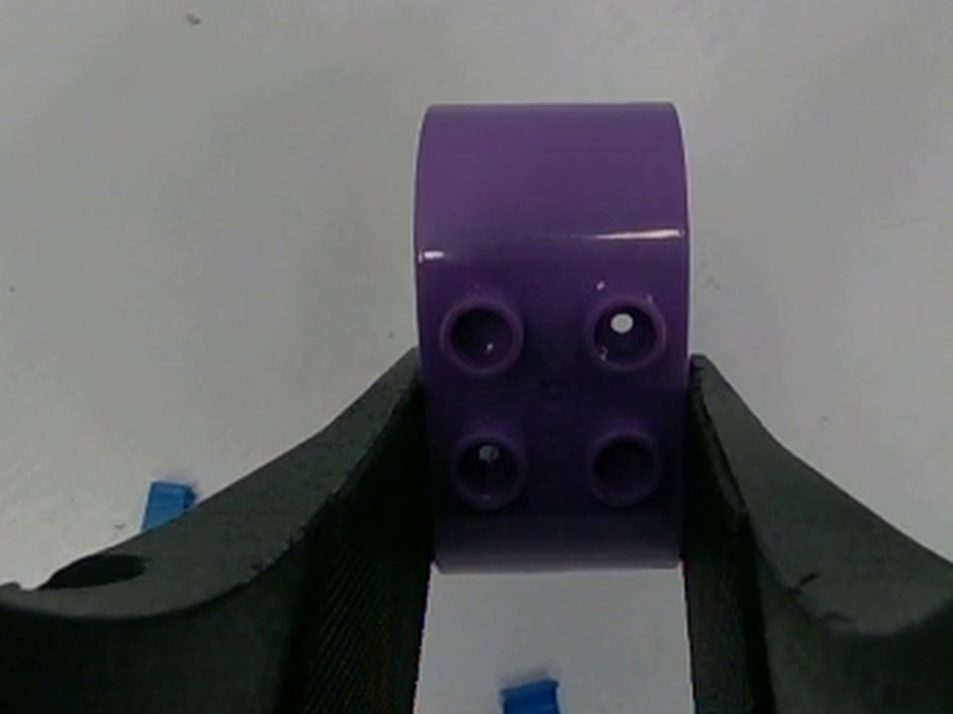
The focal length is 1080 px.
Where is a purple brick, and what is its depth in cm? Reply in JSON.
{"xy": [549, 206], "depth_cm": 12.3}
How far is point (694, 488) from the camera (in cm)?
11.8
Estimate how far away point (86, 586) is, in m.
0.07
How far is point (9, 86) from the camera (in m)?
0.31
